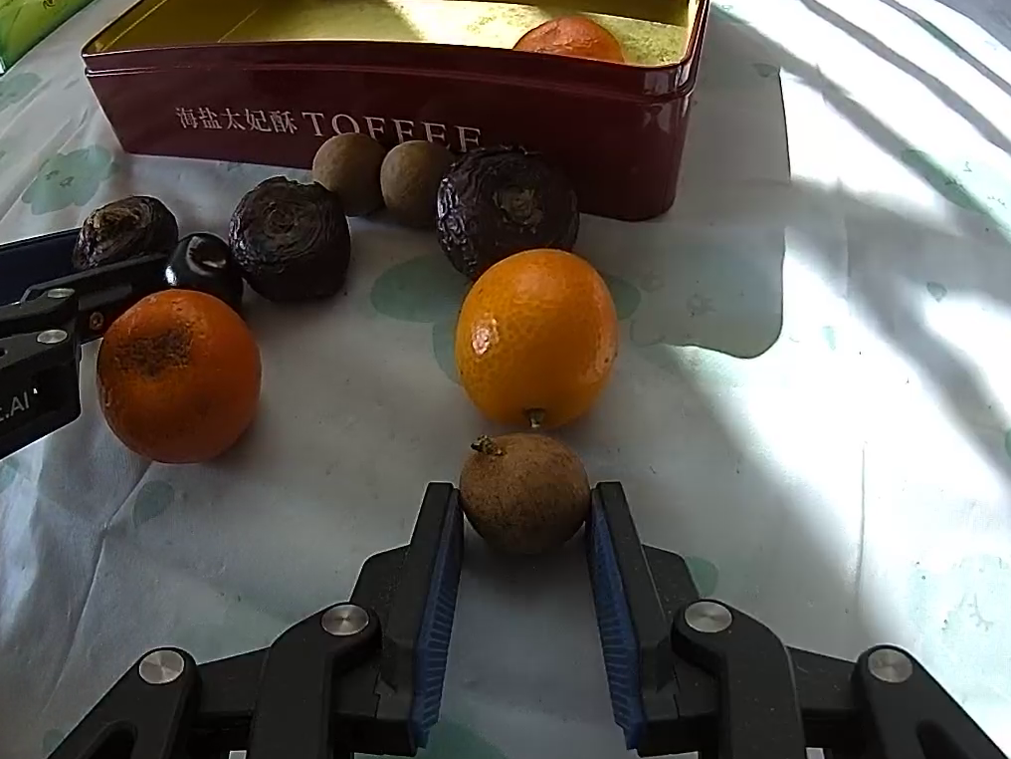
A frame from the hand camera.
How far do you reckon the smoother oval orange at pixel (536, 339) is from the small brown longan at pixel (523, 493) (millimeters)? 30 millimeters
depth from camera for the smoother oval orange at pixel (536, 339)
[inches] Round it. 5 inches
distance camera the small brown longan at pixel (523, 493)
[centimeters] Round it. 11 centimeters
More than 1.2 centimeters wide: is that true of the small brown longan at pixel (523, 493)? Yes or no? yes
